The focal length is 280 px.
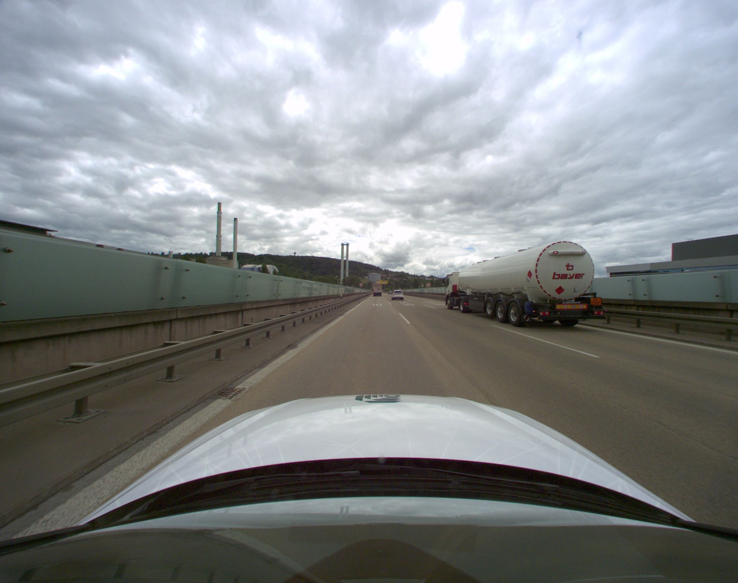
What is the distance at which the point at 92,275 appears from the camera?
13.4ft

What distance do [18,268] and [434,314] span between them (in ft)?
54.5

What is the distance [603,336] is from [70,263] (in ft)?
41.7

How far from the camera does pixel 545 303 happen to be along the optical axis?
34.5 ft

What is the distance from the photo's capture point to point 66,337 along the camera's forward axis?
381cm

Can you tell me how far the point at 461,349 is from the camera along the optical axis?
7.06m

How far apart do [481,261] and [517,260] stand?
5938mm

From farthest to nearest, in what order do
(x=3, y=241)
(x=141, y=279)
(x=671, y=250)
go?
(x=671, y=250) > (x=141, y=279) > (x=3, y=241)

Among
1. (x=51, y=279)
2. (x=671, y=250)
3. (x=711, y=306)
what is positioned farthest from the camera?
(x=671, y=250)

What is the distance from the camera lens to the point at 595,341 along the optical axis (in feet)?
26.6

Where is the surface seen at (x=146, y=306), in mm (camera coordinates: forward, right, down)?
(5132, -4229, 305)

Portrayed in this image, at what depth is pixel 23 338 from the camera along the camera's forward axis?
10.9 ft

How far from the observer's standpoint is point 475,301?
16.5m

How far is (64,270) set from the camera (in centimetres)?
373

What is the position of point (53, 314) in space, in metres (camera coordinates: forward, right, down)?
(3.64, -4.24, 0.32)

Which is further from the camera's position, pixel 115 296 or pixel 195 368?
pixel 195 368

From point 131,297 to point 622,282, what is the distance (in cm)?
1703

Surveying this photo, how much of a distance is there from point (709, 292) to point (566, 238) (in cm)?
465

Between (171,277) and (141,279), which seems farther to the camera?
(171,277)

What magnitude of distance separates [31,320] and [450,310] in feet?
69.2

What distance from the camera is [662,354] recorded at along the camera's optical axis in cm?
638

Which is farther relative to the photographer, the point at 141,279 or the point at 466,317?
the point at 466,317

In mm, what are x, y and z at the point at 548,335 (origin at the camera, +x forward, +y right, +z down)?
(9284, 5847, 1507)
